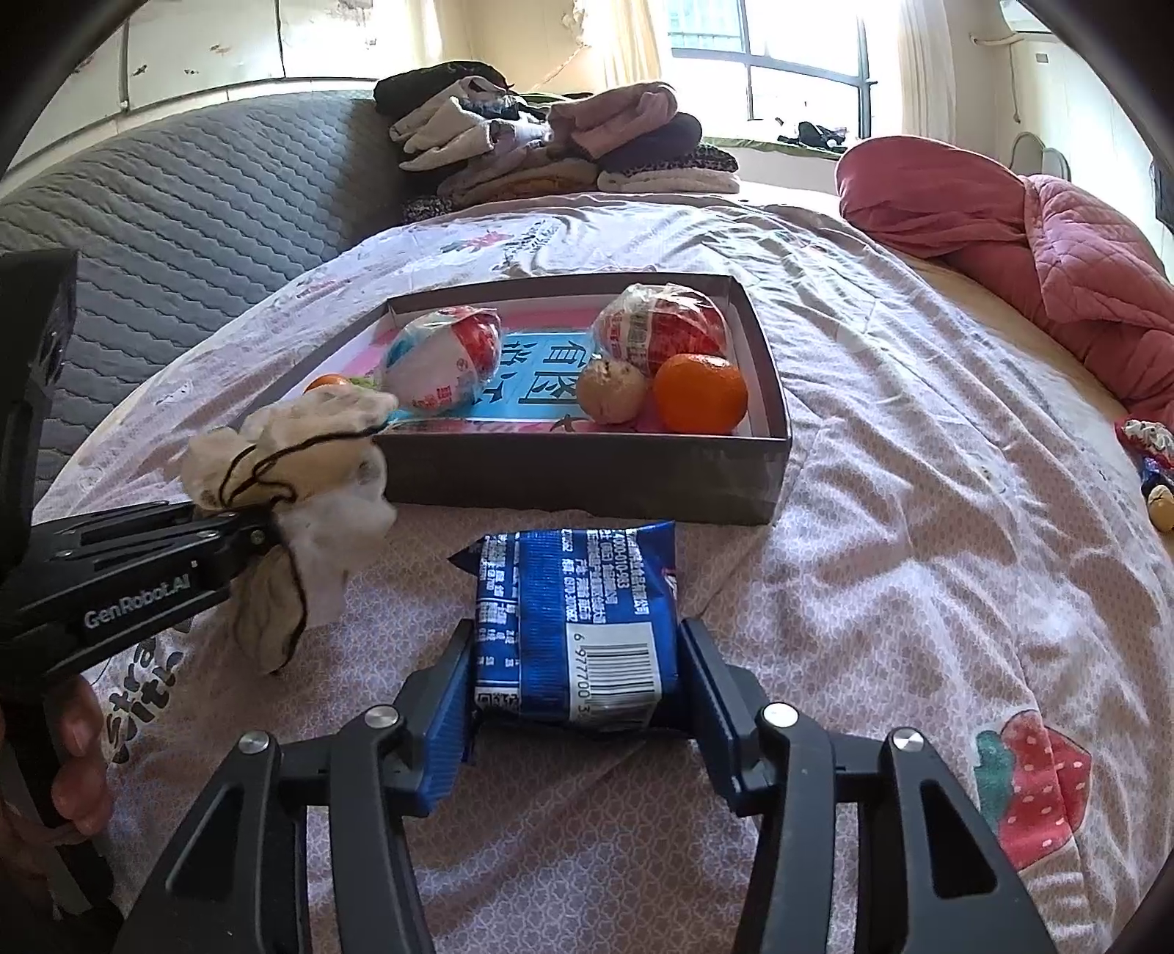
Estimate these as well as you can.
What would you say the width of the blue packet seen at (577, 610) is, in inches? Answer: Around 1.9 inches, I'd say.
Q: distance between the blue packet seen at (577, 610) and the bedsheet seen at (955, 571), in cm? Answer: It's about 14.6 centimetres.
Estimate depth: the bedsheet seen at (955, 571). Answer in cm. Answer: I'd estimate 12.8 centimetres.
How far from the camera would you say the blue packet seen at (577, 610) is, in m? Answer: Around 0.109 metres.
